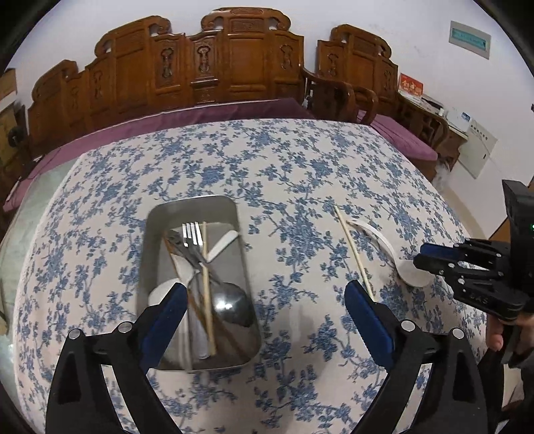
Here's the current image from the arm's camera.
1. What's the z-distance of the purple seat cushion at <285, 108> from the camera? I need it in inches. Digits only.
37.8
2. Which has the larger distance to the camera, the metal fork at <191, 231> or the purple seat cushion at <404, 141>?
purple seat cushion
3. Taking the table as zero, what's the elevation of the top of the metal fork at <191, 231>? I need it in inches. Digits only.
0.7
